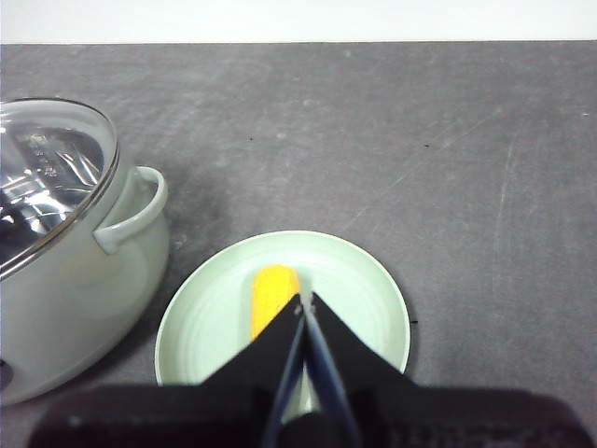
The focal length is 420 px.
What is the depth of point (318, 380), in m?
0.102
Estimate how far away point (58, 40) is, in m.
0.854
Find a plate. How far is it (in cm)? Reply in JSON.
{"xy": [206, 322], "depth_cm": 36.5}
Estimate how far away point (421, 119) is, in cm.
54.8
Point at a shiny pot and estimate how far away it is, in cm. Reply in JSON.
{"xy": [84, 232], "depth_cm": 28.2}
